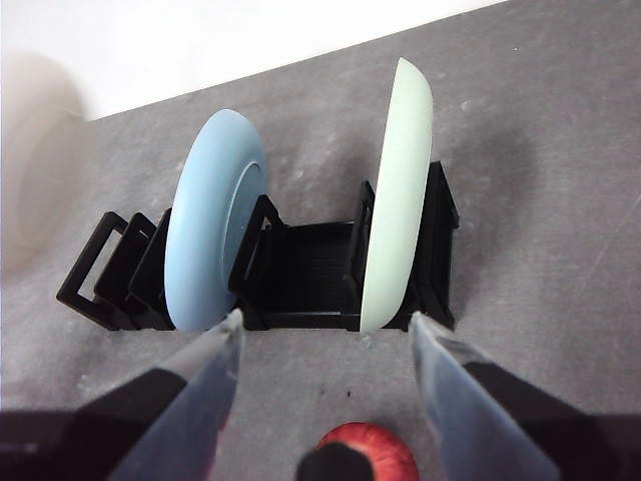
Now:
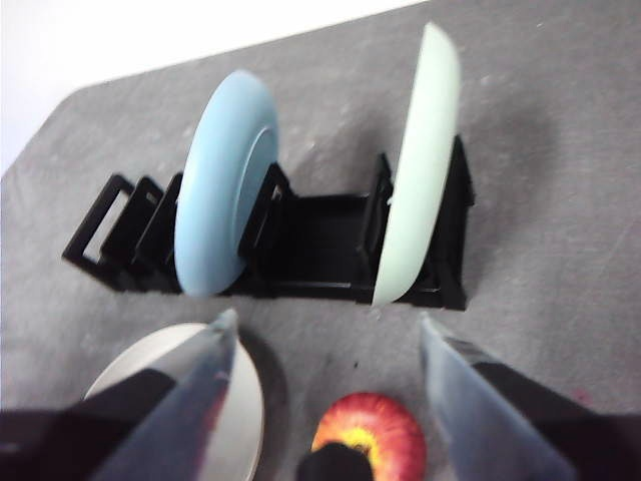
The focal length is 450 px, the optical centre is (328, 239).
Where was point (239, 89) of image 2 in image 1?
[224, 127]
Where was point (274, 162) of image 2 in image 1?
[263, 194]
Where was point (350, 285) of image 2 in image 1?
[340, 312]
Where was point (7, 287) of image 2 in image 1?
[4, 328]
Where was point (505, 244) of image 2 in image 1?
[490, 265]
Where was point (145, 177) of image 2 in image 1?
[138, 214]
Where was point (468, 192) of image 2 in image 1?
[452, 215]
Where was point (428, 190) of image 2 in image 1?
[403, 220]
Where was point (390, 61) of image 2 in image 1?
[372, 90]
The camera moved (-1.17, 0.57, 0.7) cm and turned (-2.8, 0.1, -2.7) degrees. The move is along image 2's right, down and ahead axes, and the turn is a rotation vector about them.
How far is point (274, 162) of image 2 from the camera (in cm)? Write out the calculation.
Match in image 1: (263, 194)
Lens distortion: small
Corrected for the turn = (263, 194) rotated by (2.8, -0.1, 2.7) degrees = (265, 169)
Shift in x = 265 - 274 = -9 px, too small to triangulate
Depth by eye: about 44.4 cm
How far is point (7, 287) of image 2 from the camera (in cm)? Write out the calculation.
Match in image 1: (4, 328)
Lens distortion: small
Corrected for the turn = (4, 328) rotated by (2.8, -0.1, 2.7) degrees = (2, 290)
Shift in x = 2 - 7 = -5 px, too small to triangulate
Depth by eye: about 63.9 cm
